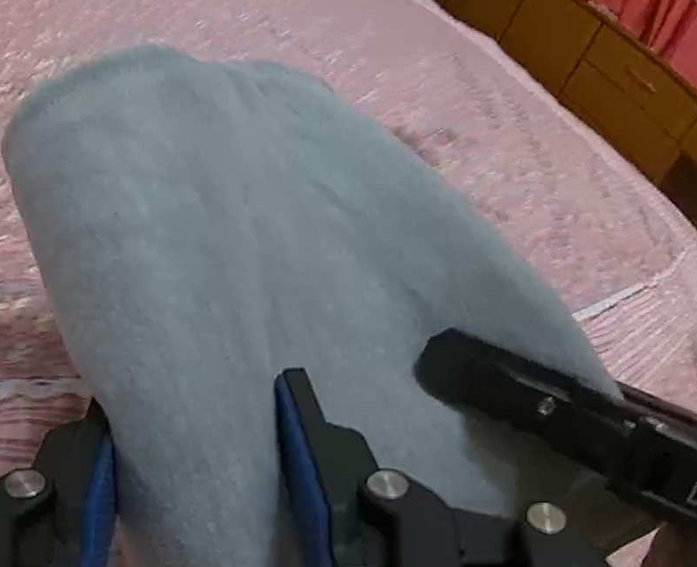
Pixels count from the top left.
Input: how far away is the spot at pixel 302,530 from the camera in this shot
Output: 86 millimetres
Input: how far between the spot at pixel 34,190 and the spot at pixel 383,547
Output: 113 millimetres
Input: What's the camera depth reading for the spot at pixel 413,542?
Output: 69 millimetres
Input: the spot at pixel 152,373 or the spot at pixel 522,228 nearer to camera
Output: The spot at pixel 152,373
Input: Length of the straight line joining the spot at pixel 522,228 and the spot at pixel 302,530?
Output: 411 millimetres
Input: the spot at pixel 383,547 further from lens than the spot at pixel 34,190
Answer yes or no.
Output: No
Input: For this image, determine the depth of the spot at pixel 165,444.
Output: 95 millimetres
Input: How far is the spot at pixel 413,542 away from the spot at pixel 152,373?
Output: 62 millimetres
